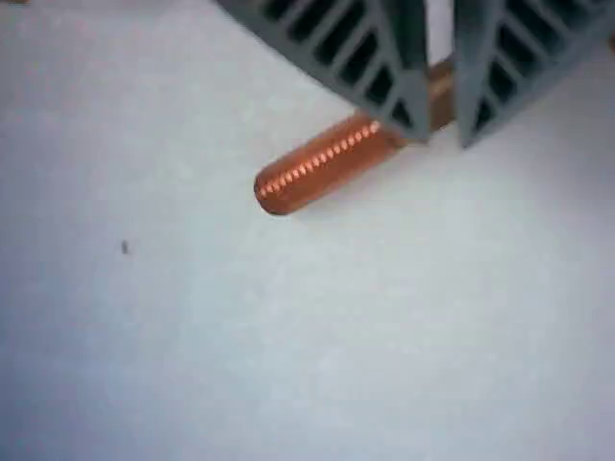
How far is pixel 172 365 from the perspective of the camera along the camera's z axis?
5.93 inches

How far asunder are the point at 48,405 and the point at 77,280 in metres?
0.041

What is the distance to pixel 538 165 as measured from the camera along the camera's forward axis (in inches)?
7.20

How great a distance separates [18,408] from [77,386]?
0.019 meters

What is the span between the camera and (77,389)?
144 millimetres

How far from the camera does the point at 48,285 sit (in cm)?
15.2

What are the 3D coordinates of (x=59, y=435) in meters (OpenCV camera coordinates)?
(-0.076, 0.068, 0.141)

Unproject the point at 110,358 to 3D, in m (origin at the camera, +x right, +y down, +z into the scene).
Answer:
(-0.063, 0.045, 0.148)

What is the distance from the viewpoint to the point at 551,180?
0.183m

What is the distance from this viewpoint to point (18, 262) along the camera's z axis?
0.501 feet

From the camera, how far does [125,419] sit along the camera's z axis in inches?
5.66

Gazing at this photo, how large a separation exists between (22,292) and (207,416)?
7.5 centimetres

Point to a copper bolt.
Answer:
(317, 168)

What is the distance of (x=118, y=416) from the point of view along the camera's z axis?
144 mm

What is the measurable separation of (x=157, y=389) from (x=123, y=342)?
0.020 meters
